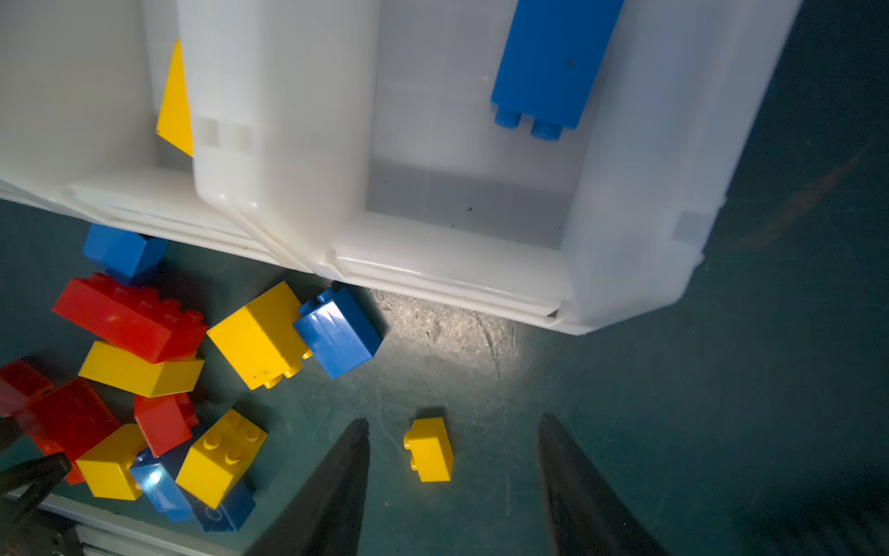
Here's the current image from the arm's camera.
Is the gripper positioned right of where the yellow lego at [220, 456] is? (yes/no)

yes

Direction check: does moving the small yellow brick at [106, 464] to the blue lego at [560, 33] mean going left or right in the image?

right

As the frame is displayed, does the yellow lego at [220, 456] sit down or up from the blue lego at [560, 33]?

down

Looking at the yellow lego at [220, 456], would the blue lego at [560, 33] have to come closer to the camera or go farther from it to end up there?

farther

Relative to where the blue lego at [560, 33] is in the frame, is the small yellow brick at [106, 464] up or down?

down

Thinking about the small yellow brick at [106, 464], would the blue lego at [560, 33] need to go farther away from the camera or closer to the camera to end up in the same spot?

farther

